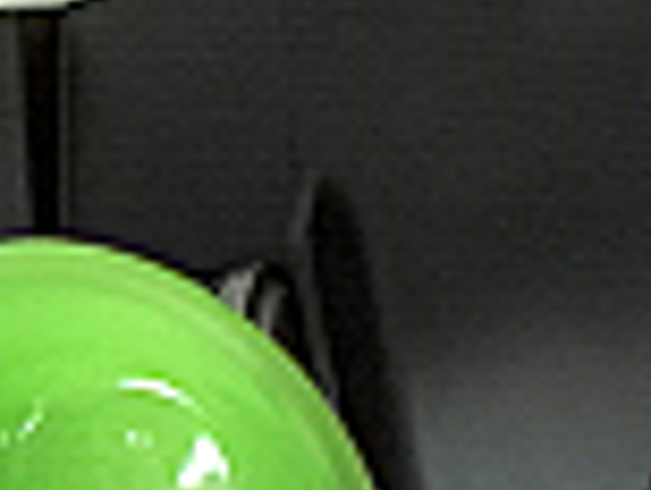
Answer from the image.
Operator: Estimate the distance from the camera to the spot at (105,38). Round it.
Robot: Around 55 cm
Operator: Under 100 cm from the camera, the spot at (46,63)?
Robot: Yes
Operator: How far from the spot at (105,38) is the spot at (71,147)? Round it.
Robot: Around 9 cm
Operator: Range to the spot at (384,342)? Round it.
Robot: Around 39 cm
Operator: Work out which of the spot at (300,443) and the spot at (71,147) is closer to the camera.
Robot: The spot at (300,443)
